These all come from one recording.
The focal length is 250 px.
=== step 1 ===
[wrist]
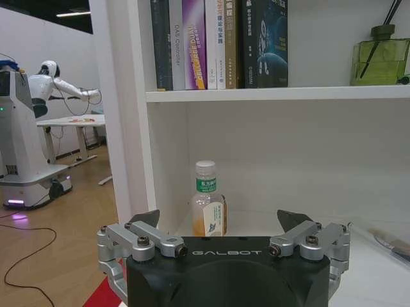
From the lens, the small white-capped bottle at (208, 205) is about 0.50 m away.
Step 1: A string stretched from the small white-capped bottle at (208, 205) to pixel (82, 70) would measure 5.02 m.
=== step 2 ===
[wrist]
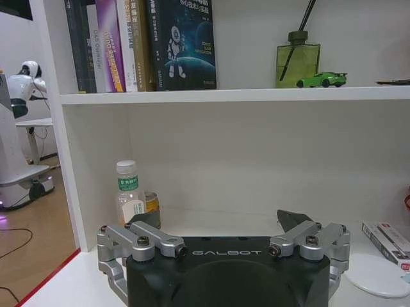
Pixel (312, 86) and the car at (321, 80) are 0.02 m apart.
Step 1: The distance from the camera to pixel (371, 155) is 0.61 m.
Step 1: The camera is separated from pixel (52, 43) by 4.00 m.
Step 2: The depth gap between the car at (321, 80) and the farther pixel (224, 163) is 0.28 m.
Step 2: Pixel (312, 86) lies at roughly 0.42 m from the camera.
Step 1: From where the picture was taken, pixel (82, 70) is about 4.62 m away.
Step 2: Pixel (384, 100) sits 0.57 m from the camera.
